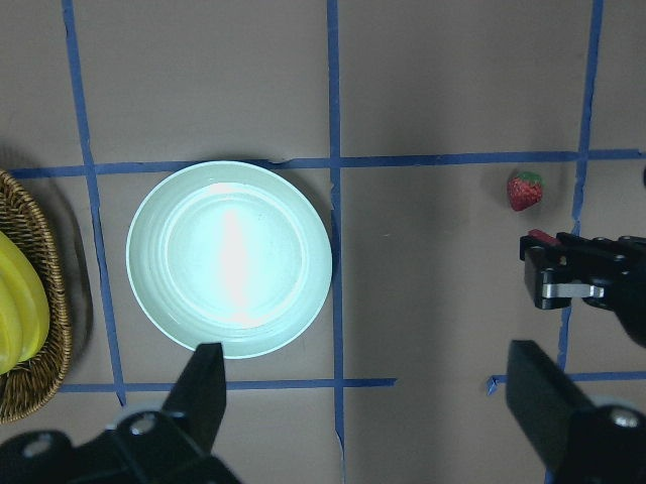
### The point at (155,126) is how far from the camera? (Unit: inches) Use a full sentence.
From the viewpoint of this photo, the point at (155,126) is 17.6 inches away.

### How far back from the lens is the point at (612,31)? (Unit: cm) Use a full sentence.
The camera sees the point at (612,31) at a depth of 42.9 centimetres.

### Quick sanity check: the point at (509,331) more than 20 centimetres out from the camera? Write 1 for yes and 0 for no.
1

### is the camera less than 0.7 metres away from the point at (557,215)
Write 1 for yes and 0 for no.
1

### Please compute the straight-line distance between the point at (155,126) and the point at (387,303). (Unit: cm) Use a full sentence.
The distance of the point at (155,126) from the point at (387,303) is about 28.5 centimetres.

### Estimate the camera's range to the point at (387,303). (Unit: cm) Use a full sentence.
Along the camera's viewing axis, the point at (387,303) is 48.7 centimetres out.

